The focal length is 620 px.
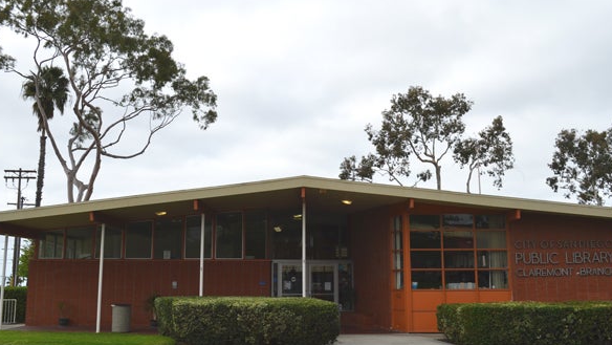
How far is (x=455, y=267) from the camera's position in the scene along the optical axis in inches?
620

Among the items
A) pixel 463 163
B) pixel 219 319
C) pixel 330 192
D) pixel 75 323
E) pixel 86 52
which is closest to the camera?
pixel 219 319

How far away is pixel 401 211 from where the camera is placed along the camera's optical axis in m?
15.9

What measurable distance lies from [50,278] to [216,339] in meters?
8.55

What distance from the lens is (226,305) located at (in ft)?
39.3

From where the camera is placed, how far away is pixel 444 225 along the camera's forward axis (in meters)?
15.8

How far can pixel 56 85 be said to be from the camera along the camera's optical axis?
30455 millimetres

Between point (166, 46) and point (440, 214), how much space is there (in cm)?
1699

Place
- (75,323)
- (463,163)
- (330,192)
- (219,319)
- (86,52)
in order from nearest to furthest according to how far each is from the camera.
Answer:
(219,319) < (330,192) < (75,323) < (86,52) < (463,163)

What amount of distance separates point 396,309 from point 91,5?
58.6 ft

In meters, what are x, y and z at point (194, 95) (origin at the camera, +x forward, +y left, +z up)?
(29.91, 5.35, 3.67)

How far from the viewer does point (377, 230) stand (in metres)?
17.1

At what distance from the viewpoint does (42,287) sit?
18.3 m

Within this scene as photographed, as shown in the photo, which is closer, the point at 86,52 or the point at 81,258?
the point at 81,258

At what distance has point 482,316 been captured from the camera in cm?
1239

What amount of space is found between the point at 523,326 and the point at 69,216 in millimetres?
11341

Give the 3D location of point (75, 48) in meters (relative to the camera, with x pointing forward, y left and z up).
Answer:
(26.17, 9.65, 5.19)

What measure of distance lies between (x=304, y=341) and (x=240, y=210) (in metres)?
6.63

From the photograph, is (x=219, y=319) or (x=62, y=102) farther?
(x=62, y=102)

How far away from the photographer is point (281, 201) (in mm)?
16910

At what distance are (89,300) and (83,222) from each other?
2.24 metres

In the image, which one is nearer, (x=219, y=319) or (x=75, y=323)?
(x=219, y=319)

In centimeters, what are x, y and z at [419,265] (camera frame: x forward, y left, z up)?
(1567, -285, -234)
